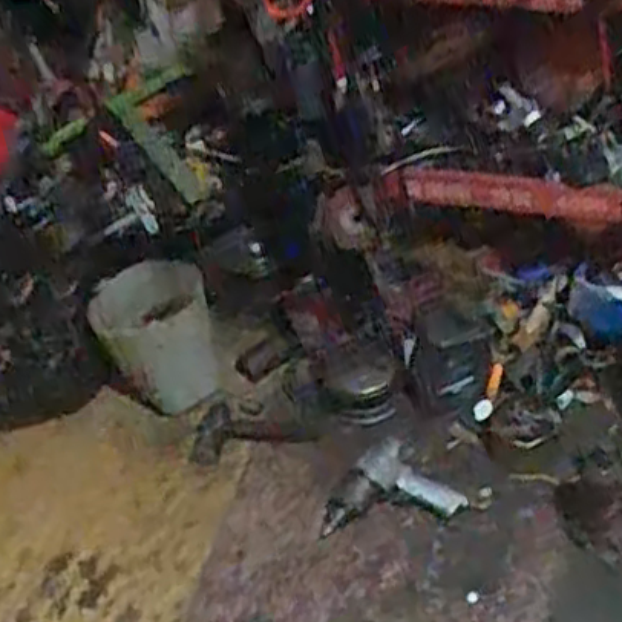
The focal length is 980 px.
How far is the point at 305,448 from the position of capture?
1652 mm

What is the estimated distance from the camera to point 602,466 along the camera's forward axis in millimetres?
1523

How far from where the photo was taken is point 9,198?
5.872 feet

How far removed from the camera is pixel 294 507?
156.3 centimetres

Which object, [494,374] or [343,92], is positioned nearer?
[343,92]

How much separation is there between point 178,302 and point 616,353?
0.766m

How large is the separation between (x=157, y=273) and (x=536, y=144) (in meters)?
0.651

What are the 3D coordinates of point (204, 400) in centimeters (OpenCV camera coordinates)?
(-19.0, 16.2, 177.8)

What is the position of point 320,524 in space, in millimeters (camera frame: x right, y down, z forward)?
(16, 336, 1533)

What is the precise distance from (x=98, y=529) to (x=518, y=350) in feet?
2.524

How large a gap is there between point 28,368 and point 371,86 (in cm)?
80.5

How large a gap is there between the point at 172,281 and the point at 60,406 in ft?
1.157

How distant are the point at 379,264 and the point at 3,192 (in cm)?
67.1

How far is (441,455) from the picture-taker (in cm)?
162.1

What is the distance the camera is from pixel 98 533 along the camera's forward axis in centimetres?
159.1

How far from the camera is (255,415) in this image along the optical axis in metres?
1.767

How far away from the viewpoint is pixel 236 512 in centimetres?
159.2

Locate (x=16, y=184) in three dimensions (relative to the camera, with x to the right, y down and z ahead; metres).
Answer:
(-0.506, -0.217, 1.748)

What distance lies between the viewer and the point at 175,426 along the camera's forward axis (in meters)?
1.748
